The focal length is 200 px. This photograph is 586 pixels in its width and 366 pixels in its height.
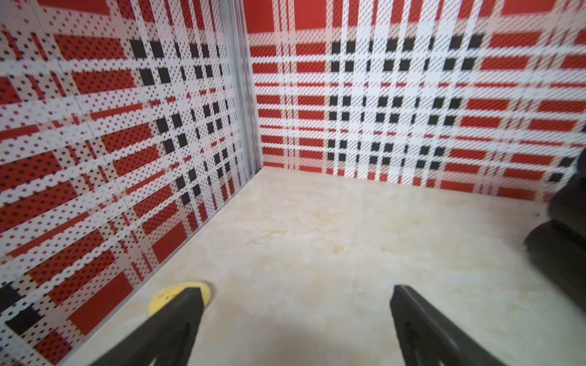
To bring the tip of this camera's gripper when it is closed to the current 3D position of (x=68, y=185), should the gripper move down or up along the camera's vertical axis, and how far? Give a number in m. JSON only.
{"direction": "up", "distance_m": 0.045}

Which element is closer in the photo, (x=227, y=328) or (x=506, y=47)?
(x=227, y=328)

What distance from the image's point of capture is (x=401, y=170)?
1.716ft

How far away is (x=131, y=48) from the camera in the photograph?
28.2cm

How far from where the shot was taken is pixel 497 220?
370 mm

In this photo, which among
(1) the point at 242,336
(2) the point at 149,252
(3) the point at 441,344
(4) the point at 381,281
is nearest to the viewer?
(3) the point at 441,344

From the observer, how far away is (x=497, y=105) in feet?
1.337

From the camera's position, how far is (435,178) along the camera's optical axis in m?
0.506

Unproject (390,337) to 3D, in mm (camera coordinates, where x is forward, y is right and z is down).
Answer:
(219, 102, 157)

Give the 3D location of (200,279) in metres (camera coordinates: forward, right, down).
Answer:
(0.286, -0.131, 0.129)

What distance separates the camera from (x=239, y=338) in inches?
8.78

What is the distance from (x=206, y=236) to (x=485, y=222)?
0.497 metres

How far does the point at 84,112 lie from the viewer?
245mm

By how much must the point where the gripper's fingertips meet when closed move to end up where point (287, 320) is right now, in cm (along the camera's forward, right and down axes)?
(14.2, -0.9, 10.1)

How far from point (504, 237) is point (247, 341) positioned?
0.417m

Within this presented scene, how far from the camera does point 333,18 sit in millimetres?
421

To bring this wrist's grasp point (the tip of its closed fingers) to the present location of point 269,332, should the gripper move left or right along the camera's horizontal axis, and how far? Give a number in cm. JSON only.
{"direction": "left", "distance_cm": 2.8}

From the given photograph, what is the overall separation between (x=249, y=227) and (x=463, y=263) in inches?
13.24

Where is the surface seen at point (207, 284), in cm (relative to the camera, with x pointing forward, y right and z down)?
(27.9, -12.0, 13.2)

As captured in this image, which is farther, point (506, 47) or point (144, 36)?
point (506, 47)

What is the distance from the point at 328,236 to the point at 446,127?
1.166 ft

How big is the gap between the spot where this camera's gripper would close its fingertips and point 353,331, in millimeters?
179

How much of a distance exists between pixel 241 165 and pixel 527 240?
0.577 metres

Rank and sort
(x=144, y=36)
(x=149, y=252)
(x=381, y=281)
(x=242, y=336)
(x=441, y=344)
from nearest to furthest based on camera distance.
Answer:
(x=441, y=344) < (x=242, y=336) < (x=381, y=281) < (x=144, y=36) < (x=149, y=252)

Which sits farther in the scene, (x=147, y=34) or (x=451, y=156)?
(x=451, y=156)

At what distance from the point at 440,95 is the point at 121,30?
555 millimetres

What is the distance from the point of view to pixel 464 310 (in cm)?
24.1
